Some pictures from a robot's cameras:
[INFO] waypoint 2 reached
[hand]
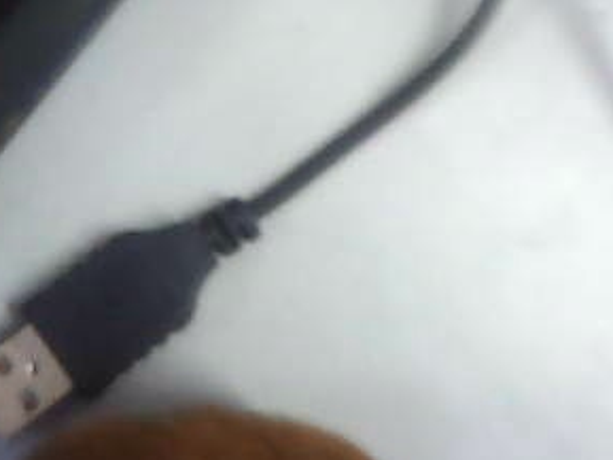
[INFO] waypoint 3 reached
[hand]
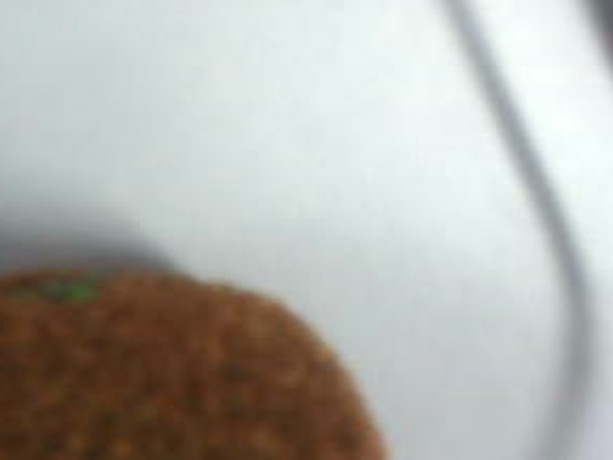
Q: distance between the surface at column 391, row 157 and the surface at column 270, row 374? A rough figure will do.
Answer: 40 mm
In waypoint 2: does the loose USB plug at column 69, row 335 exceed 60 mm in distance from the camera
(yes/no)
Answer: Yes
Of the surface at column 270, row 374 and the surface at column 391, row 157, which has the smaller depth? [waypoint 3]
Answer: The surface at column 270, row 374
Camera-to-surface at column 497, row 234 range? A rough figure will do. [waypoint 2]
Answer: 141 mm
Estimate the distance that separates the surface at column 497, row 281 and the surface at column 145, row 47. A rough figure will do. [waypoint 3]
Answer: 50 mm
